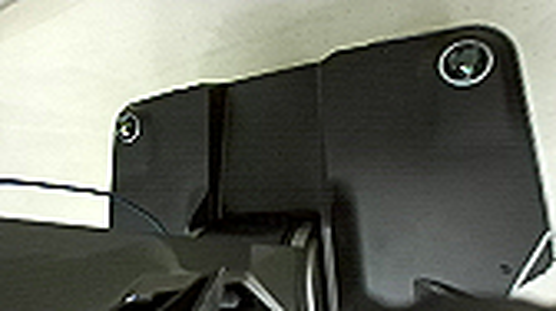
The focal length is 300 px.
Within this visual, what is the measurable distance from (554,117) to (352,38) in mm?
407

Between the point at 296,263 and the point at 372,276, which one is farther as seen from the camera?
the point at 372,276

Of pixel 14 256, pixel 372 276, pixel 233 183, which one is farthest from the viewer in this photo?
pixel 233 183

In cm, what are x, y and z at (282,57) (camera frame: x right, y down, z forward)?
(1.3, -24.3, 74.3)

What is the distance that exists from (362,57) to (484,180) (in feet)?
0.686

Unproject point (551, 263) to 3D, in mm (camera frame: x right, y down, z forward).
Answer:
(291, 115, 317)

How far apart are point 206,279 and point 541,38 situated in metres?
0.703

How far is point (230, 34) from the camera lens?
79.9 cm

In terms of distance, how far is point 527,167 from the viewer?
1.065 feet

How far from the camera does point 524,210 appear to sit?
1.056ft

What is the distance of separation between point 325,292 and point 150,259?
0.208 metres

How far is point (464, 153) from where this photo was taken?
0.349 meters

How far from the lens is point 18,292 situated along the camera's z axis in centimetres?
16.6

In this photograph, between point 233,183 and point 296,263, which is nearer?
point 296,263

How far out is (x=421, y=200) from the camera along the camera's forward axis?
0.359m

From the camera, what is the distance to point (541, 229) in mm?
314

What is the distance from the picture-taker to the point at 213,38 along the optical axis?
81.7 cm

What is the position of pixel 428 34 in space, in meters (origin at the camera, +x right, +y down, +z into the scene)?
(0.188, -0.151, 0.372)

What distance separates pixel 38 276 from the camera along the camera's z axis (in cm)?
17.5

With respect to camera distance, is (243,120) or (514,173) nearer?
(514,173)

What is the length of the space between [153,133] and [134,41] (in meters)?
0.551

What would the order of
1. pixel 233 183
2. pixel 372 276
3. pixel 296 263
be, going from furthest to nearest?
pixel 233 183 > pixel 372 276 > pixel 296 263

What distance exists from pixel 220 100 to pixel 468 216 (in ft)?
1.325
